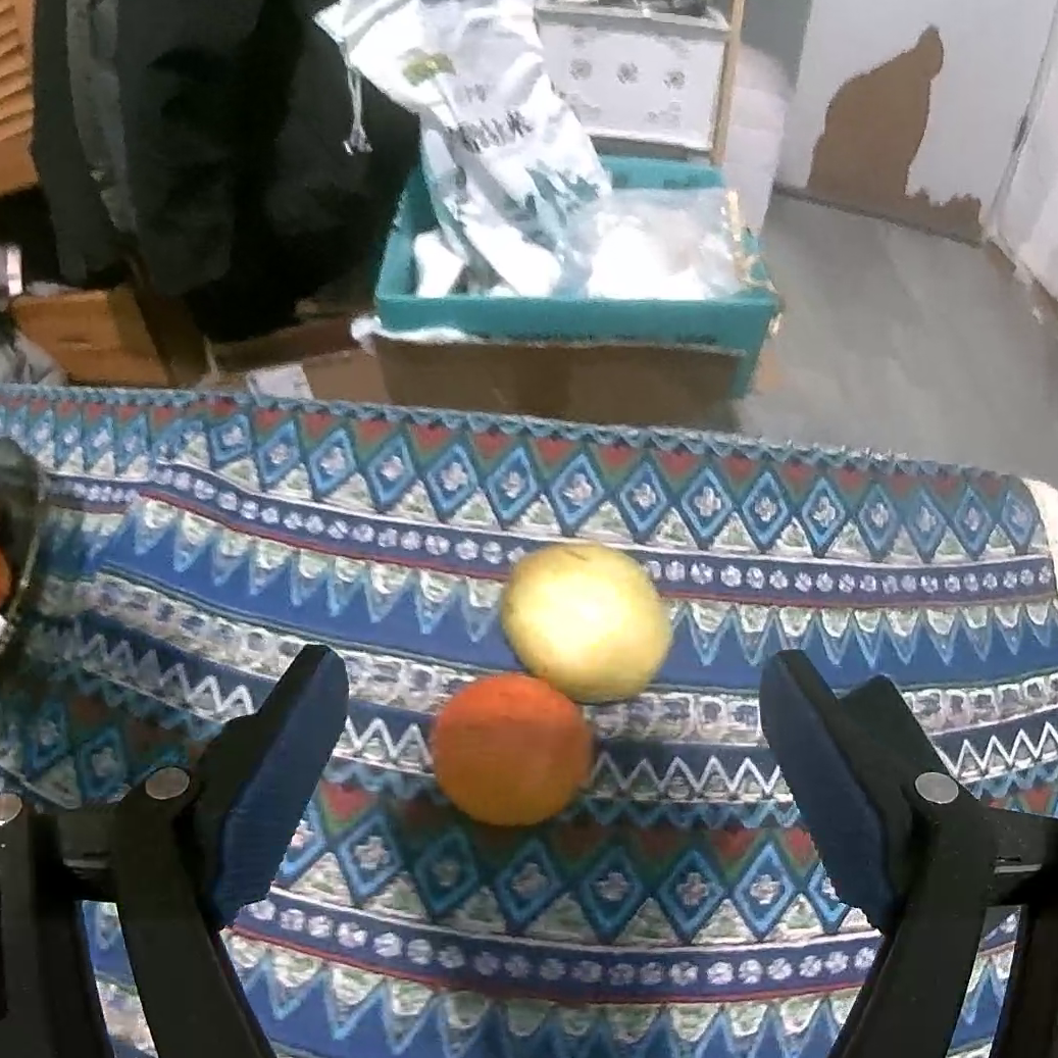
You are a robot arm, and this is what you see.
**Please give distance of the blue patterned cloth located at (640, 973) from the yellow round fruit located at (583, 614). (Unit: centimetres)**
Best guess: 16.4 cm.

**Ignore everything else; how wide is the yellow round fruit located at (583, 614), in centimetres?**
About 7.7 cm across.

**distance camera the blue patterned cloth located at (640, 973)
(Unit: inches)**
Close to 8.2 in.

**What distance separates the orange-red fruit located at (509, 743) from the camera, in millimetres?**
It's 231 mm away.

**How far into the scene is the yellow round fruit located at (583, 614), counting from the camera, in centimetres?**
Estimated at 26.0 cm.

